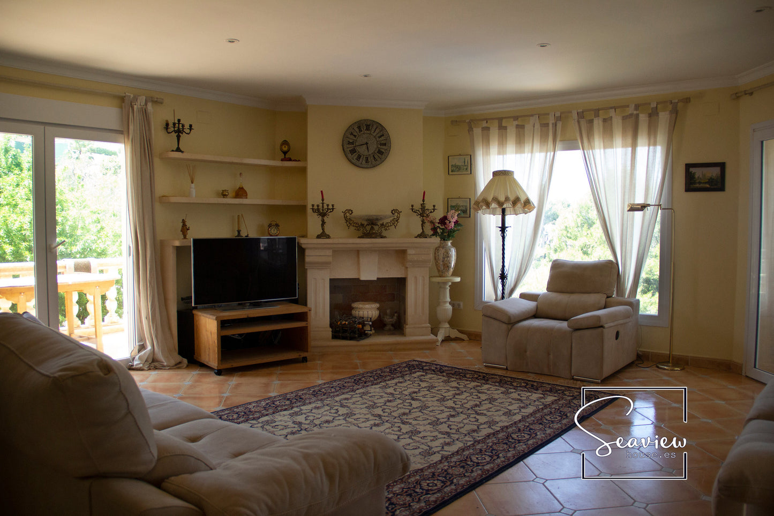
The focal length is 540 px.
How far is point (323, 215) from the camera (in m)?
5.492
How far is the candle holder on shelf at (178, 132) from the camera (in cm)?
503.9
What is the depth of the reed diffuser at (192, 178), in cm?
520.3
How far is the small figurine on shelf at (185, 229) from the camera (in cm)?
506.6
